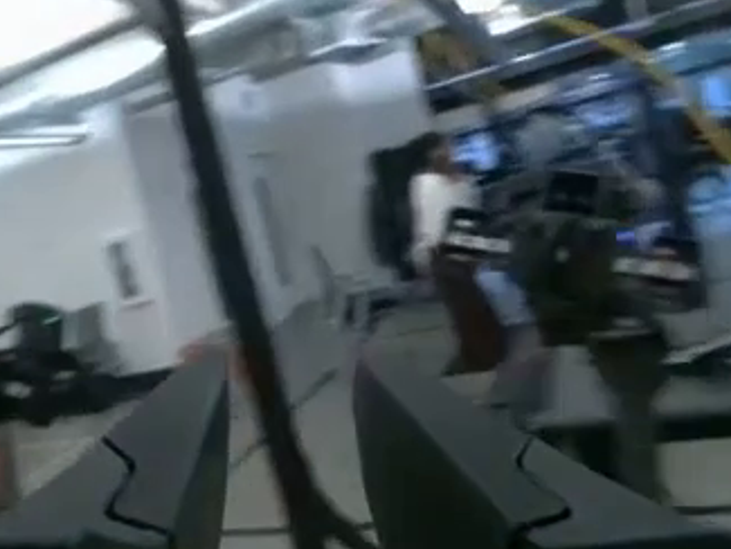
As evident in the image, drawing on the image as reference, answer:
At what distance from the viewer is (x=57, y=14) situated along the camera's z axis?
175.10 inches

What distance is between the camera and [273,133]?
5898mm

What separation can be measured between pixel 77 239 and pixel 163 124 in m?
1.22

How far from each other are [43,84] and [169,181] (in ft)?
4.24

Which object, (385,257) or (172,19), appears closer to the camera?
(172,19)

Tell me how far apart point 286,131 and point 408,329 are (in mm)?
1889

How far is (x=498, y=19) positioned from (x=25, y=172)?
386.0 cm

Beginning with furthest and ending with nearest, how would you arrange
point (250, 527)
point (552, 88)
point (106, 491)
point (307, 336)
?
point (307, 336)
point (552, 88)
point (250, 527)
point (106, 491)

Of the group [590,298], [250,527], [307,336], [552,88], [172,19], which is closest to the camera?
[590,298]

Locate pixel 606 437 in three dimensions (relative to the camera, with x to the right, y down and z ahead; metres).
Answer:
(0.363, 0.252, 1.217)

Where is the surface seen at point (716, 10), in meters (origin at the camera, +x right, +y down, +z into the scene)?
(2.428, -1.868, 5.577)

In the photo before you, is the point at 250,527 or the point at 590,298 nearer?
the point at 590,298

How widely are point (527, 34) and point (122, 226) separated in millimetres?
3445

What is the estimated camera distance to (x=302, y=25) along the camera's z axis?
5677 millimetres

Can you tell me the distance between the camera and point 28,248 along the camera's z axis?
5626 millimetres

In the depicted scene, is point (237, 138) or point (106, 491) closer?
point (106, 491)

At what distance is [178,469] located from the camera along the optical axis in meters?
0.07

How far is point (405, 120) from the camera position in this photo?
5837 millimetres

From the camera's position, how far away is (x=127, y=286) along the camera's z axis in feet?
19.23

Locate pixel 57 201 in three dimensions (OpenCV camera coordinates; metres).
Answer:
(-2.548, -0.603, 5.705)

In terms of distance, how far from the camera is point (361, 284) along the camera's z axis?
591.0 cm

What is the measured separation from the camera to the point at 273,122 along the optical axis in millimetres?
5888

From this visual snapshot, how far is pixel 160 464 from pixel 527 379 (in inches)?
60.67
